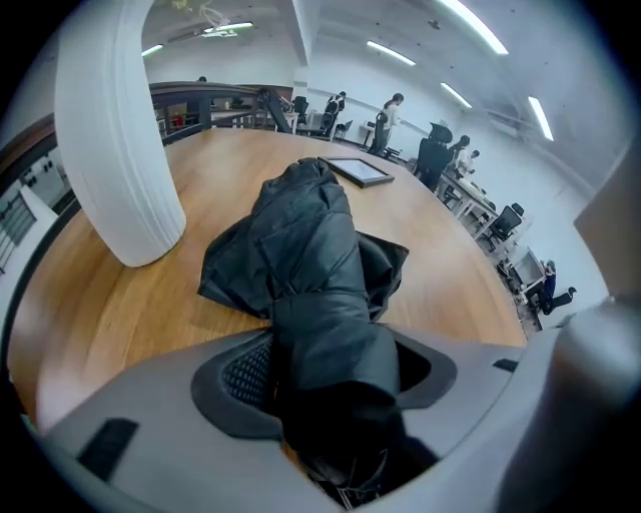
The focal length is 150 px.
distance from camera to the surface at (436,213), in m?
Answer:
0.391 meters
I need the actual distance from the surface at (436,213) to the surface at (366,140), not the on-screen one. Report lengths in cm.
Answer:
588.5 centimeters
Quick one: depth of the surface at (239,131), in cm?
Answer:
50.3 centimeters
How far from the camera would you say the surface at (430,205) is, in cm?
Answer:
41.8 centimeters
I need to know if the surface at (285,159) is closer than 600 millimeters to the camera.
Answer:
yes
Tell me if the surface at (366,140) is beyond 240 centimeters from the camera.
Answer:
yes
